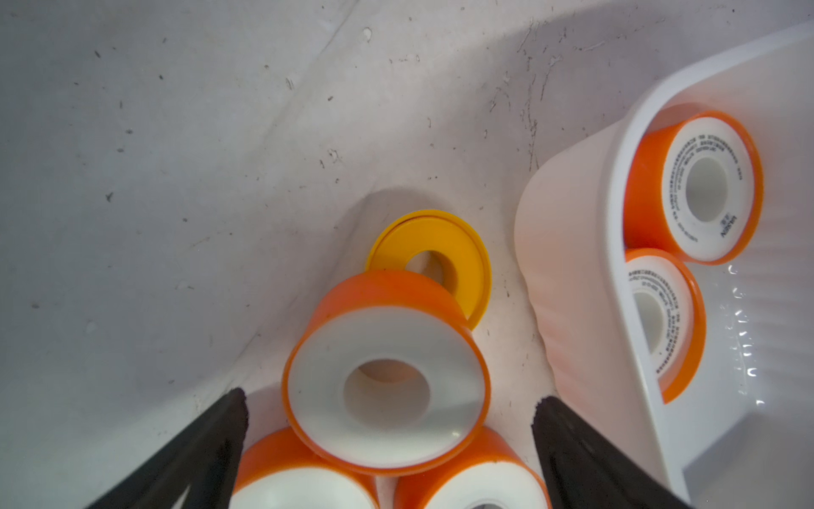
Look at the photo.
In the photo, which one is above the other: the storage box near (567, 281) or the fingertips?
the storage box near (567, 281)
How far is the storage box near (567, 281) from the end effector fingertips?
7.5 centimeters
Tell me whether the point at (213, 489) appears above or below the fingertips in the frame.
below
